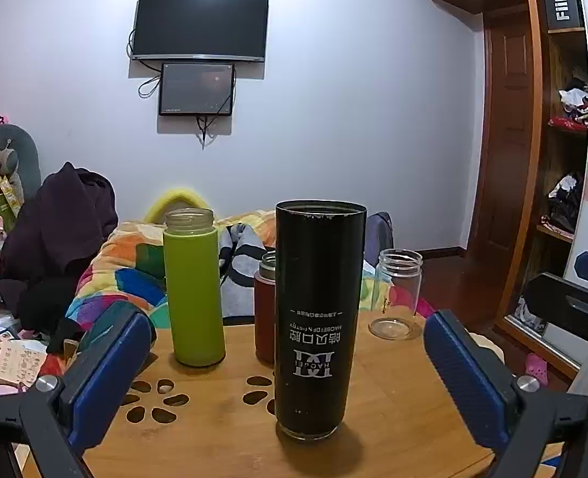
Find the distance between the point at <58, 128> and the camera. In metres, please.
1.43

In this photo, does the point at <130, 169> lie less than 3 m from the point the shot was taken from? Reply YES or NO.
YES.

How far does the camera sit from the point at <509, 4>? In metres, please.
1.58

